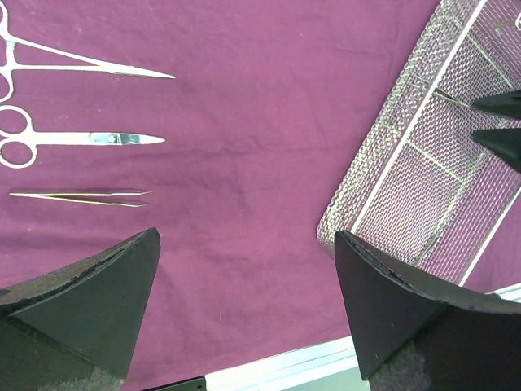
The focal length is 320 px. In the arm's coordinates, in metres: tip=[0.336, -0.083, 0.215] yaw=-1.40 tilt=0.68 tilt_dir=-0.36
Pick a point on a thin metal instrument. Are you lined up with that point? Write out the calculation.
Thin metal instrument: at (96, 197)
Going straight down, the gripper lands at: (182, 160)
Error right in the image ≈ -0.084 m
Error up in the image ≈ -0.030 m
Image right, in the arm's axes = (cos(yaw), sin(yaw)) = (cos(-1.40), sin(-1.40)) = (0.170, -0.985)
Image up, in the arm's axes = (-sin(yaw), cos(yaw)) = (0.985, 0.170)
Move = error right × image right + error up × image up = -0.084 × (0.170, -0.985) + (-0.030) × (0.985, 0.170) = (-0.044, 0.078) m
Goal = tip + move = (0.336, -0.083) + (-0.044, 0.078) = (0.292, -0.005) m
Length of the move = √((-0.044)² + 0.078²) = 0.090 m
Lined up (within 0.02 m)? 0.090 ≥ 0.02, so no
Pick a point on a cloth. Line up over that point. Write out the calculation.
Cloth: at (269, 110)
Going straight down, the gripper lands at: (182, 160)
Error right in the image ≈ 0.093 m
Error up in the image ≈ 0.048 m
Image right, in the arm's axes = (cos(yaw), sin(yaw)) = (cos(-1.40), sin(-1.40)) = (0.170, -0.985)
Image up, in the arm's axes = (-sin(yaw), cos(yaw)) = (0.985, 0.170)
Move = error right × image right + error up × image up = 0.093 × (0.170, -0.985) + 0.048 × (0.985, 0.170) = (0.063, -0.083) m
Goal = tip + move = (0.336, -0.083) + (0.063, -0.083) = (0.399, -0.166) m
Length of the move = √(0.063² + (-0.083)²) = 0.104 m
Lined up already (within 0.02 m)? 0.104 ≥ 0.02, so no
